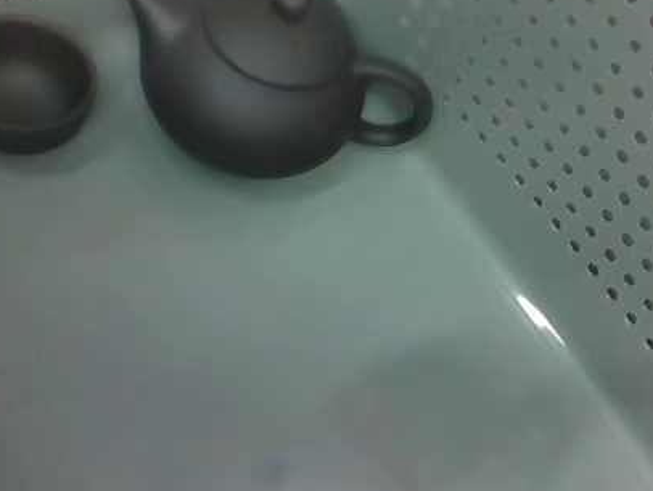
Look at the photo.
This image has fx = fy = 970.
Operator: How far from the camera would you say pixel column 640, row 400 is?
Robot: 33.5 cm
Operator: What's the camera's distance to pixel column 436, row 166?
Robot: 37.4 cm
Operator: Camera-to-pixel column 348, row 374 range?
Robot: 32.5 cm
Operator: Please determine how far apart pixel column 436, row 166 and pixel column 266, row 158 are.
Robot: 7.8 cm
